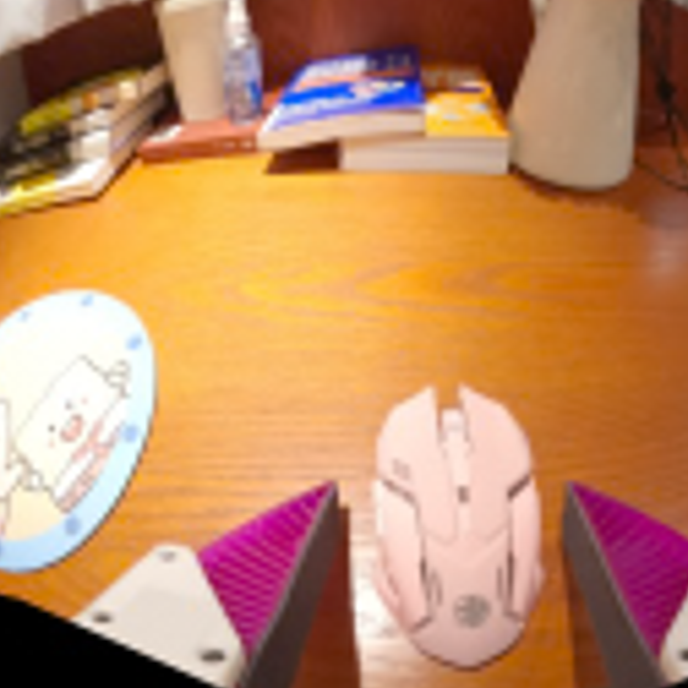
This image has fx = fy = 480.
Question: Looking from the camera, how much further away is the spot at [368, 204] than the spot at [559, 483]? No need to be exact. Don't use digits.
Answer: Seven inches.

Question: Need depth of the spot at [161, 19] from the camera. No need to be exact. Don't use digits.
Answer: Fifteen inches.

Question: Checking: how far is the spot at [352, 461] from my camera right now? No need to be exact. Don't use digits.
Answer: Nine inches.

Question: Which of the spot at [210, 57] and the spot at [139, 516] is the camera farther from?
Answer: The spot at [210, 57].

